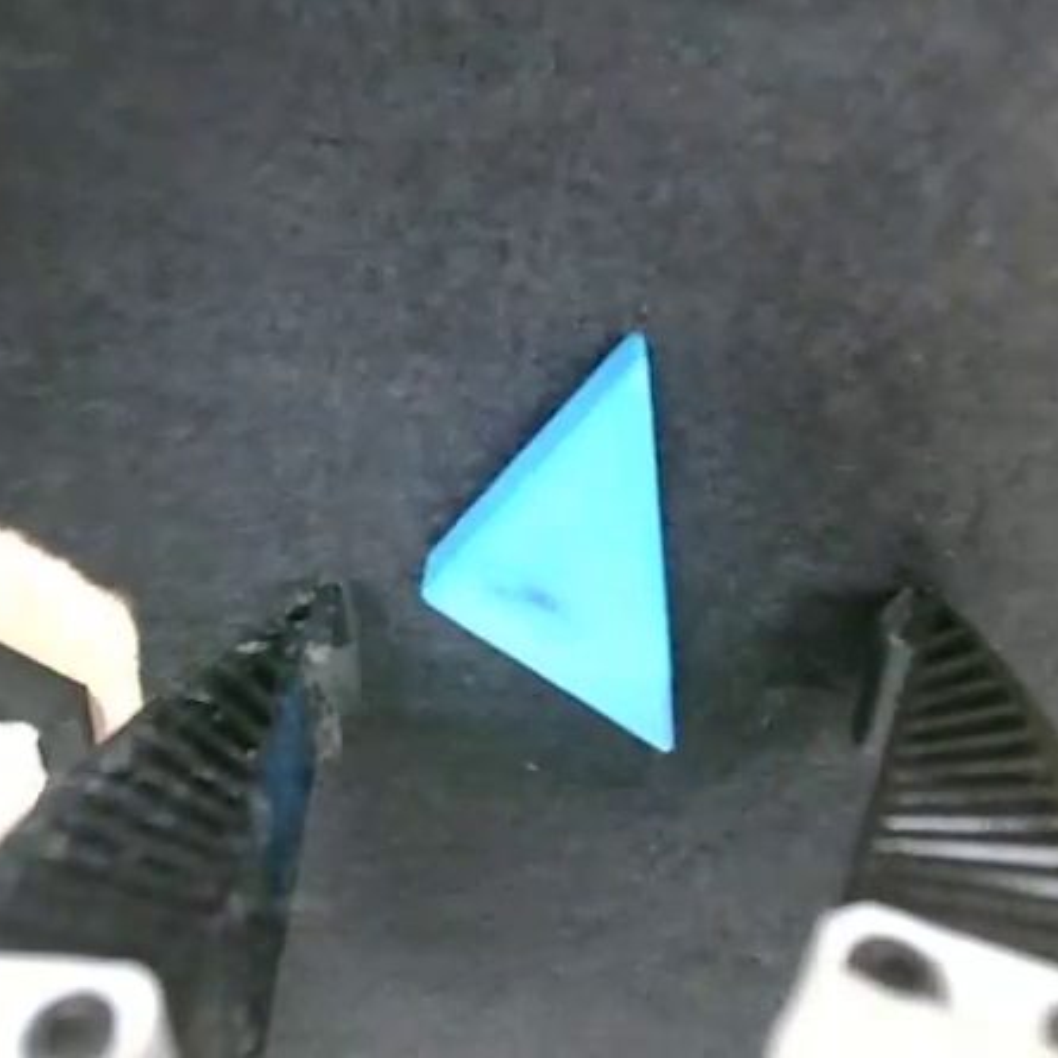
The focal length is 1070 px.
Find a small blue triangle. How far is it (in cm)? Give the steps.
Position in the image: (548, 569)
Edge pixels: (428, 558), (661, 541)
Apparent size = sqrt((661 - 428)^2 + (558 - 541)^2) = 234 px
Physical size: about 2.5 cm
Depth = focal length * physical size / apparent size = 1070 * 2.5 / 234 = 11.4 cm
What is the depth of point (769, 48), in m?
0.090
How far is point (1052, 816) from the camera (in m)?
0.086
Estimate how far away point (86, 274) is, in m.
0.105
